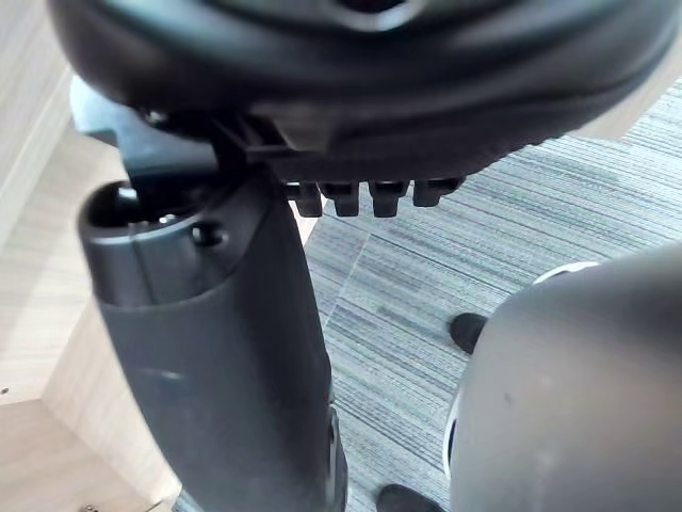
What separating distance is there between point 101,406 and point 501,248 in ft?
2.554

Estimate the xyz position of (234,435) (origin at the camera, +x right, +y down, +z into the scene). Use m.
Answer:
(-0.021, 0.033, 0.061)

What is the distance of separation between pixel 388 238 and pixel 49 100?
0.476 meters

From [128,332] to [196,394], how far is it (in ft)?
0.049

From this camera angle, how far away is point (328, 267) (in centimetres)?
61.8

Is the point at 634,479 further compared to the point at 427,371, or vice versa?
the point at 427,371

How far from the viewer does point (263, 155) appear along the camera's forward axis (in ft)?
0.193

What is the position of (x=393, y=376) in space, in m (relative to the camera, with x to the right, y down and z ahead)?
(0.079, 0.203, 0.566)

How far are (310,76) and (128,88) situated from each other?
27 mm

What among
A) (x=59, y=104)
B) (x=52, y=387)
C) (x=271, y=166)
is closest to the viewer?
(x=271, y=166)

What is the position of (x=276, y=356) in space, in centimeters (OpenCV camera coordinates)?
(-1.3, 1.8, 6.0)

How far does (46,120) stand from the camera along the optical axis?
221mm

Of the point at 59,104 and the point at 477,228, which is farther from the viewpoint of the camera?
the point at 477,228

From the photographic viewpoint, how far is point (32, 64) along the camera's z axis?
9.17 inches

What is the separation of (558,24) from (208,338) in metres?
0.062

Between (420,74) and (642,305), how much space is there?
4.5 centimetres

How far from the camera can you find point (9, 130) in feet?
0.739

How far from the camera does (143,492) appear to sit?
0.557 metres

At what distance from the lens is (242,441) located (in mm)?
62

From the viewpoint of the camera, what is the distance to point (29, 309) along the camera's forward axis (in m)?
0.559

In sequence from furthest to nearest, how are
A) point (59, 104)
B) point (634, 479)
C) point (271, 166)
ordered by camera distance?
1. point (59, 104)
2. point (271, 166)
3. point (634, 479)

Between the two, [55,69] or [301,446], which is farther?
[55,69]

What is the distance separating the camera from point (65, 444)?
56.8 centimetres
